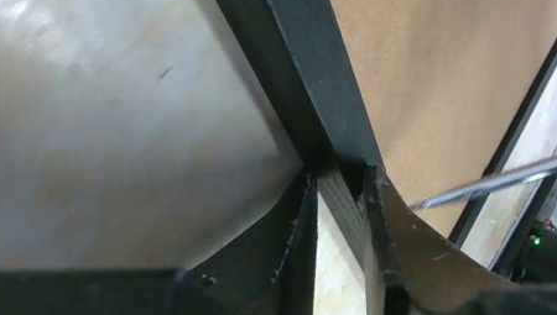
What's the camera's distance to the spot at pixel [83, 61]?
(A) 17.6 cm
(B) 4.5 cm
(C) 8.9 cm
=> C
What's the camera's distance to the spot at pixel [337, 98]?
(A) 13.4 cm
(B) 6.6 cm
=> A
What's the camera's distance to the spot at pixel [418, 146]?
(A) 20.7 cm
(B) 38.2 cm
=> A
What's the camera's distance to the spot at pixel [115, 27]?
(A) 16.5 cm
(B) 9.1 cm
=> B
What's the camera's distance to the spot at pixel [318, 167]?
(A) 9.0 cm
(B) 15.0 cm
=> B
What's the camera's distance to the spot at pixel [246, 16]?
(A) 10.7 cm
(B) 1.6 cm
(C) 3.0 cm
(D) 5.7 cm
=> A
